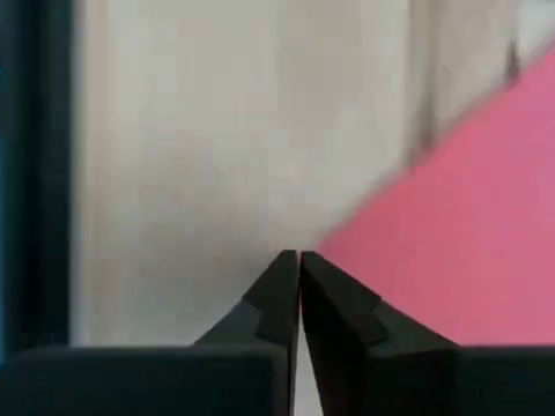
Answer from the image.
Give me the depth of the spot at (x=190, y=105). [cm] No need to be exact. Its depth is about 11 centimetres.
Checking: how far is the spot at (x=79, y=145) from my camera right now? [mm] The spot at (x=79, y=145) sits about 99 millimetres away.
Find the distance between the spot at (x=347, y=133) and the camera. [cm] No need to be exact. Looks like 12 centimetres.
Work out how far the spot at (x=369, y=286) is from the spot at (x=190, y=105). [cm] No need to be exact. Roughly 8 centimetres.
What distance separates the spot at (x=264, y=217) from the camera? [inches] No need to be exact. I'd say 4 inches.
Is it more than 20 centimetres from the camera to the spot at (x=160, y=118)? no
